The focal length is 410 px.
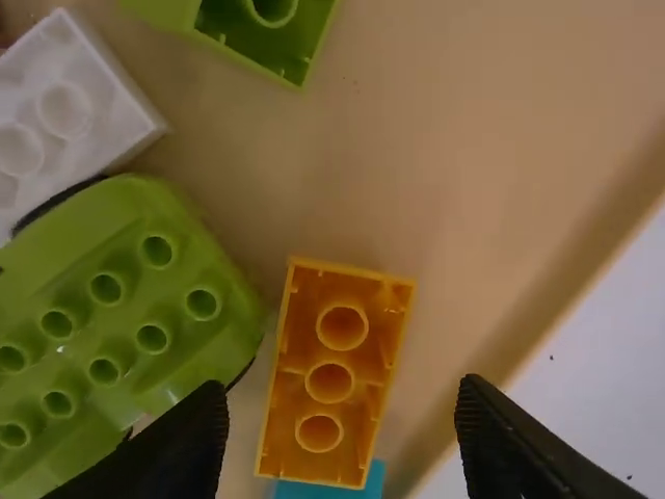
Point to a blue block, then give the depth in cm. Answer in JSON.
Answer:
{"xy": [375, 482], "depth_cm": 12.5}

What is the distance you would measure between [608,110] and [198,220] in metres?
0.117

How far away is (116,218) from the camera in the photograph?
9.1 cm

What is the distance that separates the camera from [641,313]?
0.437ft

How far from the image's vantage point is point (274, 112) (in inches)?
4.38

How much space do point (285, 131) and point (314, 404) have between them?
76mm

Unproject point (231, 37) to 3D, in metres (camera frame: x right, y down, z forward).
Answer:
(-0.026, -0.050, 0.094)

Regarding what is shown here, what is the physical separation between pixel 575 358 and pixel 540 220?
0.169ft

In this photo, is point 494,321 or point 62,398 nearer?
point 62,398

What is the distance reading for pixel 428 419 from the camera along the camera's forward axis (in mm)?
139

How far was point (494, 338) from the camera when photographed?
5.18 inches

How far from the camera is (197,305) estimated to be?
9.5 cm

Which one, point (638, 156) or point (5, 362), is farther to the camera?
point (638, 156)

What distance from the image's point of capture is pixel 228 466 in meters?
0.142

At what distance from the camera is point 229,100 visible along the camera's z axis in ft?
0.360

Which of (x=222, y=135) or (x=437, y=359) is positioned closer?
(x=222, y=135)

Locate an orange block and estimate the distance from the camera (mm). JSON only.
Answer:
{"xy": [329, 379], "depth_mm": 111}

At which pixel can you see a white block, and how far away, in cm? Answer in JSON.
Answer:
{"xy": [68, 114], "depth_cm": 9.4}

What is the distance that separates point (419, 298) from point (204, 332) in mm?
65

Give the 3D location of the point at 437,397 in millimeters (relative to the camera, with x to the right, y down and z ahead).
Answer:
(33, 49, 137)
